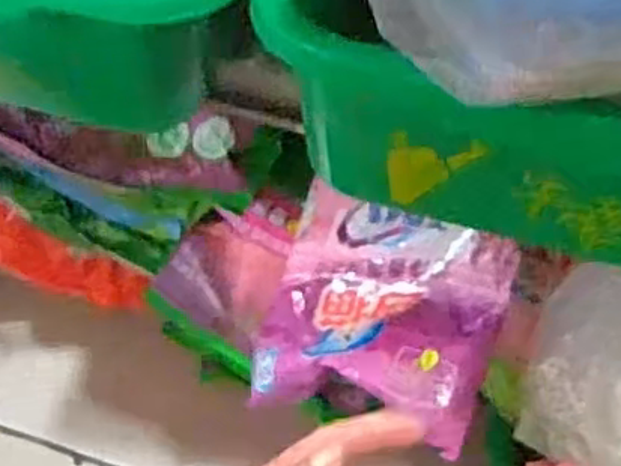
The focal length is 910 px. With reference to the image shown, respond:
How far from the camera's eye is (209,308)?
2.180 feet

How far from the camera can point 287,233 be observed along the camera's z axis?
0.662 m

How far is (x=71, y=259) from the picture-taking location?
763 mm

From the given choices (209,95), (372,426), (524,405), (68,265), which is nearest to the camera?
(372,426)

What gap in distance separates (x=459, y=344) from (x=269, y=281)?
16.6 centimetres

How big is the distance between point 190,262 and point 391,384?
8.31 inches

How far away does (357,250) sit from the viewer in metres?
0.604

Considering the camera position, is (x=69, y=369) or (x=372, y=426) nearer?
(x=372, y=426)

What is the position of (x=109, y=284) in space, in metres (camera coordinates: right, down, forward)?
(-0.172, 0.044, 0.776)

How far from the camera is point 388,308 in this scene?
584mm

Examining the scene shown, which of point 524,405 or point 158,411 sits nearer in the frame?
point 524,405

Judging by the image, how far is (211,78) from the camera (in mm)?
478

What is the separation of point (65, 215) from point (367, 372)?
303mm

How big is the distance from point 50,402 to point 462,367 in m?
0.533

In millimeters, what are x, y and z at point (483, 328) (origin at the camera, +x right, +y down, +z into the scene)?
(101, 56, 536)

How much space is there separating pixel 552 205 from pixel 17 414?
669 millimetres

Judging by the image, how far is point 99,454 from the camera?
0.907 metres

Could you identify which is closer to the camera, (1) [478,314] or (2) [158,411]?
(1) [478,314]

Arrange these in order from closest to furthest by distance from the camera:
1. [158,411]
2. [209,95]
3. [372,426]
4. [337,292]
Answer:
[372,426], [209,95], [337,292], [158,411]

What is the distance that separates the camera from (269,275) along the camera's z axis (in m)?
0.647

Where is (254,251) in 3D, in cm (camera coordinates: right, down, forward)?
(-4.0, 1.4, 66.0)

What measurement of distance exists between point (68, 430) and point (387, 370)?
0.490 metres

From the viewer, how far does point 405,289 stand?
1.907ft
